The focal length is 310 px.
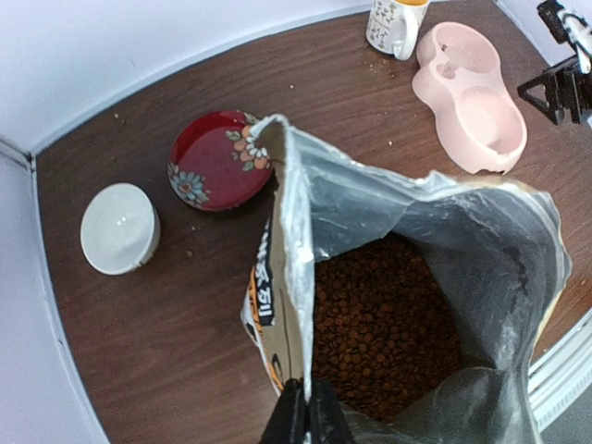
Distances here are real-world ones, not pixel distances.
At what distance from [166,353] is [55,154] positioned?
42.3 centimetres

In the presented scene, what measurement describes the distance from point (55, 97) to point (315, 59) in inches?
18.66

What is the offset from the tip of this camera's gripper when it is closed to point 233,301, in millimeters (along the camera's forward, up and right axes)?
(299, -38, -93)

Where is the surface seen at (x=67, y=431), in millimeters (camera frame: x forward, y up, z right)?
(319, -314, -370)

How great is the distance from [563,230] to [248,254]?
1.740ft

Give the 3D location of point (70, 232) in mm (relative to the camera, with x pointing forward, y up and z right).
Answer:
(409, -2, -380)

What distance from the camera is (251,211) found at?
1.371 feet

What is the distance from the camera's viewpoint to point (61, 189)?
42.6cm

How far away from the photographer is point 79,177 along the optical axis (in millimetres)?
430

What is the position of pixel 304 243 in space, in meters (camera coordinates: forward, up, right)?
(0.090, -0.004, 0.000)

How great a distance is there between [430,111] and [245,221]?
0.341m

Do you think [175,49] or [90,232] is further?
[175,49]

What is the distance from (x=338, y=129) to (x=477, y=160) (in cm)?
21.6

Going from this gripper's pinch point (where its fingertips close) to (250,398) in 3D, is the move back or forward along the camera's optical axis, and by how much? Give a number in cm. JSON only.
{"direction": "forward", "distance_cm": 27.1}

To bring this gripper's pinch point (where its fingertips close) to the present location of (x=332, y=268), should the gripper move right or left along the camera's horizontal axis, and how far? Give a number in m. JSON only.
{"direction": "right", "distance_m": 0.026}

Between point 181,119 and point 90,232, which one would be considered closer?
point 90,232

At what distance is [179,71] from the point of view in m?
0.473

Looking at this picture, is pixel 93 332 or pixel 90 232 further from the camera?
pixel 93 332

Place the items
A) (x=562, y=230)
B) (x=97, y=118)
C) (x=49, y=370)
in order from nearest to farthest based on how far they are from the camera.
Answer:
(x=49, y=370), (x=562, y=230), (x=97, y=118)

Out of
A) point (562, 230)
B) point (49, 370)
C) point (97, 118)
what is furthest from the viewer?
point (97, 118)

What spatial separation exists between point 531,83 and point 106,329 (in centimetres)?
66.5

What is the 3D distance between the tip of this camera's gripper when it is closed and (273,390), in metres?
0.317

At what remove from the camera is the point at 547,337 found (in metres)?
0.377

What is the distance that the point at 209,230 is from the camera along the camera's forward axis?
16.21 inches

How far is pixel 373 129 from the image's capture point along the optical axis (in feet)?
1.464

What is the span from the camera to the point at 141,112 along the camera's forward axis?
45.5 centimetres

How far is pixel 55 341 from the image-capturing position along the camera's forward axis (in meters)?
0.388
